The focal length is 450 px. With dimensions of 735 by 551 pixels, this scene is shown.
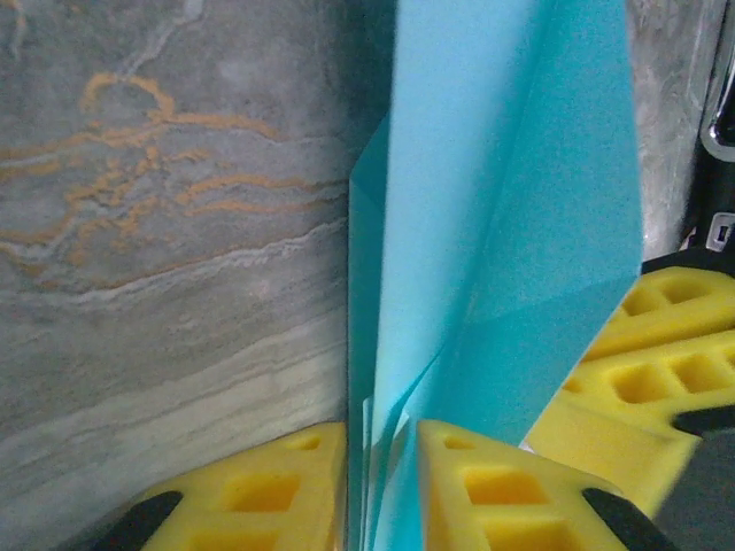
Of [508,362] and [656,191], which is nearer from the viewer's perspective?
[508,362]

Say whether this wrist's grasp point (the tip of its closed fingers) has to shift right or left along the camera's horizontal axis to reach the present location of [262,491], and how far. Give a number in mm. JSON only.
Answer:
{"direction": "left", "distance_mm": 19}

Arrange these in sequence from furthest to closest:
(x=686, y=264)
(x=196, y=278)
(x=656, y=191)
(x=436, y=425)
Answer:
(x=656, y=191) → (x=686, y=264) → (x=436, y=425) → (x=196, y=278)

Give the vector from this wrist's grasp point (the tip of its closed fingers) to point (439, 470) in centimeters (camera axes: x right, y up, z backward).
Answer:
(0.9, 0.5, 2.4)

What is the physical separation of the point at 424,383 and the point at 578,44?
0.076m

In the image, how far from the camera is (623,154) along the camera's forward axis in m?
0.087

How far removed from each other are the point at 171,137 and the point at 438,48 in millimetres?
43

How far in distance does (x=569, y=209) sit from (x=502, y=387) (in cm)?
4.1

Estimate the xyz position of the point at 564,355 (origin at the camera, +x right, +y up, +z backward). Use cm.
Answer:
(4.1, -1.7, -9.5)

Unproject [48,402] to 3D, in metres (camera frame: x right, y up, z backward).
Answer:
(-0.039, -0.015, -0.053)

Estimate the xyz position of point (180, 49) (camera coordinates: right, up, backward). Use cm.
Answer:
(-2.3, 2.7, -5.4)

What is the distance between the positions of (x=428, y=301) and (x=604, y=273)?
3.6cm

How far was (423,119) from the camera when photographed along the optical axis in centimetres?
7.4

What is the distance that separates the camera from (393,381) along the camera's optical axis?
88mm

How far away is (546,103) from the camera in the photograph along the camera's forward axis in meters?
0.092

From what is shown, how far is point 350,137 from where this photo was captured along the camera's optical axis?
7.6 centimetres

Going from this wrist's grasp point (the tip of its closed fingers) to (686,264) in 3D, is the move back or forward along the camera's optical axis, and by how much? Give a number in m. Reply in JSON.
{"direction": "forward", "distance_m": 0.032}

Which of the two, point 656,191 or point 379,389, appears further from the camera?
point 656,191

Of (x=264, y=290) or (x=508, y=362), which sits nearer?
(x=264, y=290)

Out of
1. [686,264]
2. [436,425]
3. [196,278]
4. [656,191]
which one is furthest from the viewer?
[656,191]

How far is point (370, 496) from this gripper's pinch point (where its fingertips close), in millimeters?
11

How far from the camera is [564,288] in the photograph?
0.307ft

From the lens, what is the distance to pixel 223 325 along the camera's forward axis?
0.222 ft

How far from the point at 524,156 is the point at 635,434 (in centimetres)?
6.2

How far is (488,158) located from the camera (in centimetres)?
9.0

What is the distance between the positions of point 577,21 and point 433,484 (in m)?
0.090

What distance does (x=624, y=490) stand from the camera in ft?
0.315
